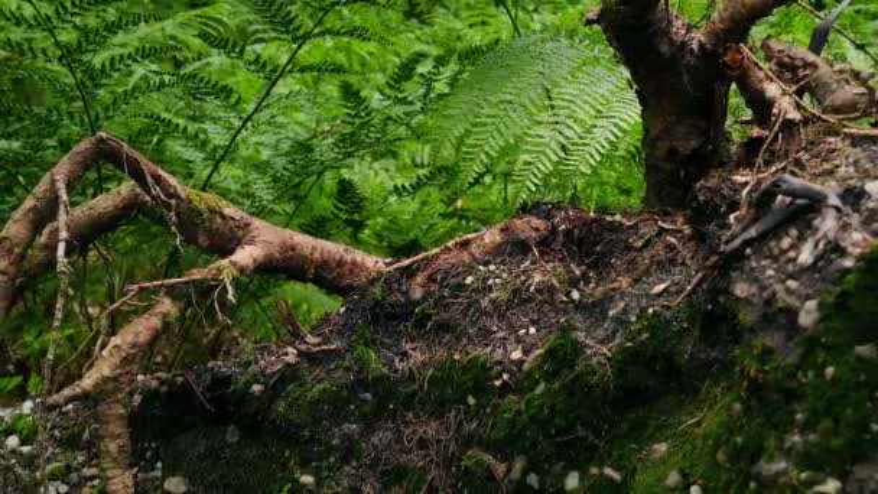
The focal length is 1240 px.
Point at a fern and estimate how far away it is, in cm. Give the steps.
Position in the image: (536, 117)
Endpoints: (435, 148), (630, 88)
Apparent size = √((630 − 435)² + (148 − 88)²) = 204 px
Real size ≈ 48.1 cm
Depth = focal length × real size ÷ apparent size = 1240 × 48.1 ÷ 204 = 292.4 cm
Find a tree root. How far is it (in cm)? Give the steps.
Position in the image: (790, 210)
Endpoints: (719, 249), (841, 201)
Apparent size = √((841 − 719)² + (249 − 201)²) = 131 px
Real size ≈ 23.5 cm
Depth = focal length × real size ÷ apparent size = 1240 × 23.5 ÷ 131 = 222.4 cm
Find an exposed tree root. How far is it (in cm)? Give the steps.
Position in the image: (760, 90)
Endpoints: (725, 49), (789, 123)
Apparent size = √((789 − 725)² + (123 − 49)²) = 98 px
Real size ≈ 20.5 cm
Depth = focal length × real size ÷ apparent size = 1240 × 20.5 ÷ 98 = 259.4 cm
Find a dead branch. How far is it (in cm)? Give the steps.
Position in the image: (122, 351)
Endpoints: (51, 406), (178, 302)
Apparent size = √((178 − 51)² + (406 − 302)²) = 164 px
Real size ≈ 35.2 cm
Depth = focal length × real size ÷ apparent size = 1240 × 35.2 ÷ 164 = 266.1 cm
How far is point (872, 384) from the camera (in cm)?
204.8
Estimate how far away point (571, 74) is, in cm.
300.0
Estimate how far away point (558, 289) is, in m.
2.72
